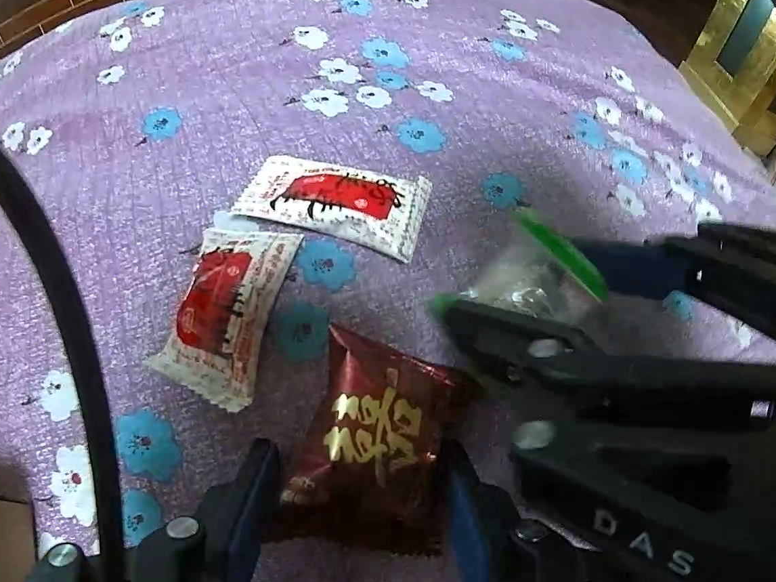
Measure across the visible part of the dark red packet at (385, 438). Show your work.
Real span: about 5.5 cm
Edges: (353, 545), (410, 356)
Span in pixels = sqrt((410 - 353)^2 + (545 - 356)^2) = 197 px
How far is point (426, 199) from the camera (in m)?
0.15
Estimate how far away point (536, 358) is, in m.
0.09
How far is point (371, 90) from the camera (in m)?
0.19
